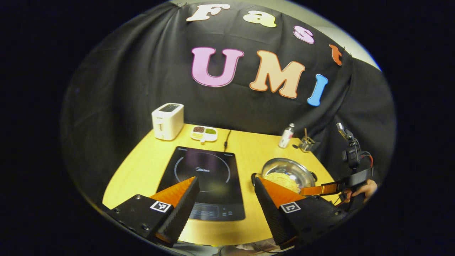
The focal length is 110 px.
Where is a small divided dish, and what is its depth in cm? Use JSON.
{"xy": [204, 134], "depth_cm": 66.5}
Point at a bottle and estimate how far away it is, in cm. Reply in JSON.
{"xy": [286, 136], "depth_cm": 62.9}
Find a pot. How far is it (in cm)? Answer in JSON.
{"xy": [288, 174], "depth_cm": 42.2}
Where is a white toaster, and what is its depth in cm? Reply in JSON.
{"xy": [167, 121], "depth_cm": 49.5}
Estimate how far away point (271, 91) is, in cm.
63.7
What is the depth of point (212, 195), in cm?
29.1
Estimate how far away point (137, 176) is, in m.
0.289
